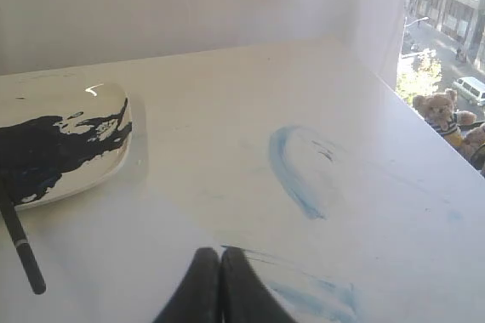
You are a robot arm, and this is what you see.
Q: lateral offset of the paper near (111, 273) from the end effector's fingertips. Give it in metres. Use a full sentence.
With respect to the gripper tips, the lateral displacement of the paper near (111, 273) is 0.075 m left.
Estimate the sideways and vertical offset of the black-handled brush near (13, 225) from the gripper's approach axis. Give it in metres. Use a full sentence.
The alignment correction needed for the black-handled brush near (13, 225) in gripper coordinates is 0.163 m left and 0.093 m down.
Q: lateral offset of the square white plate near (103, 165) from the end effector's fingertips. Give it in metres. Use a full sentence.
With respect to the gripper tips, the lateral displacement of the square white plate near (103, 165) is 0.107 m left.
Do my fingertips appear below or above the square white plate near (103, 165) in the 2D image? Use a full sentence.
The fingertips appear below the square white plate near (103, 165) in the 2D image.
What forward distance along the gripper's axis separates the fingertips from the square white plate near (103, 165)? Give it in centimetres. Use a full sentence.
Along the gripper's pointing direction, the square white plate near (103, 165) lies ahead of the fingertips by 29.9 cm.
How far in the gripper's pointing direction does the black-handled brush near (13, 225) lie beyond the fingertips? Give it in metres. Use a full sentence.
For the fingertips to be even with the black-handled brush near (13, 225), the arm must advance 0.211 m.
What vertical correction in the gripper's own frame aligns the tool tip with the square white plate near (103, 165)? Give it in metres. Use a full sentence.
The up/down move of the end effector in its own frame that lines it up with the square white plate near (103, 165) is 0.072 m down.
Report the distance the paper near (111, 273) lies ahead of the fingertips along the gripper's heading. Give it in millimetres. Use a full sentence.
Looking down the gripper's axis, the fingertips are behind the paper near (111, 273) by 170 mm.
